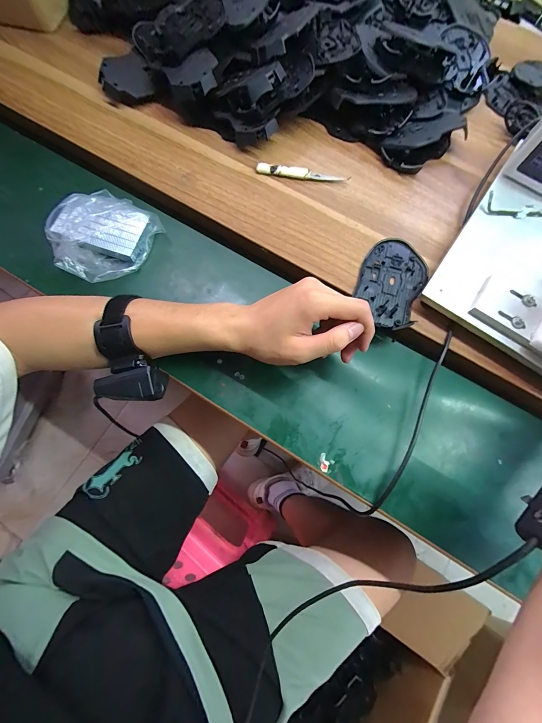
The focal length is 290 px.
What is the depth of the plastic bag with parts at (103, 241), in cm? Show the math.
Opposite edges: (43, 230), (164, 230)
Physical span across the view ≈ 14.5 cm
Apparent span = 164 - 43 = 121 px
Depth = focal length · physical span / apparent span = 290 · 14.5 / 121 = 34.8 cm
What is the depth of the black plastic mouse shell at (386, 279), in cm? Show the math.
Opposite edges: (404, 241), (375, 329)
Physical span across the view ≈ 10.6 cm
Apparent span = √((404 - 375)² + (329 - 241)²) = 93 px
Depth = focal length · physical span / apparent span = 290 · 10.6 / 93 = 33.1 cm
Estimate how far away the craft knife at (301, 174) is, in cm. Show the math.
Opposite edges: (255, 168), (347, 180)
Physical span across the view ≈ 11.8 cm
Apparent span = √((347 - 255)² + (180 - 168)²) = 93 px
Depth = focal length · physical span / apparent span = 290 · 11.8 / 93 = 36.8 cm
